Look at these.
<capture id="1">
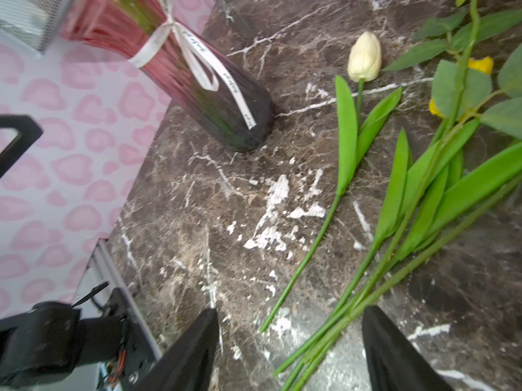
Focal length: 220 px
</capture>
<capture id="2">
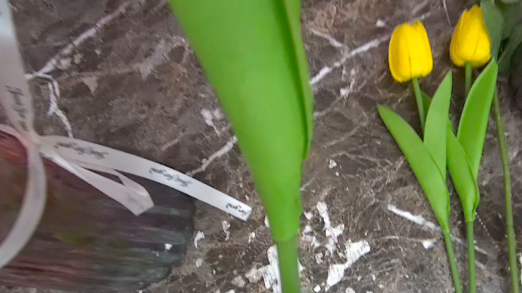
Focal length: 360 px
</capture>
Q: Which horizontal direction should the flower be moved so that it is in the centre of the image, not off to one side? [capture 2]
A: left
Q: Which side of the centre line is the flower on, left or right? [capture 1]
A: right
